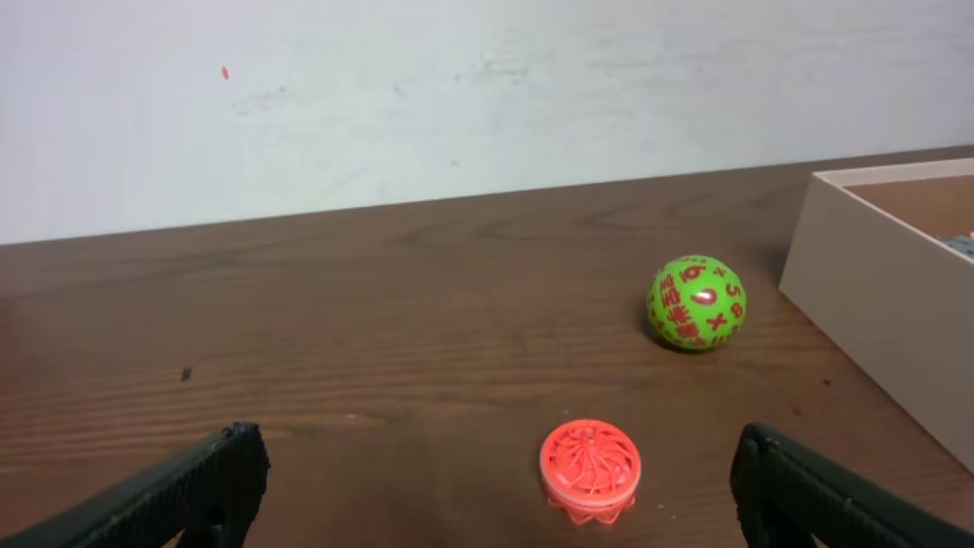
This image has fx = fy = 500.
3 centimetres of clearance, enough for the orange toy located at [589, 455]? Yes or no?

No

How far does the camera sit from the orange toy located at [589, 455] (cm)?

25.9 centimetres

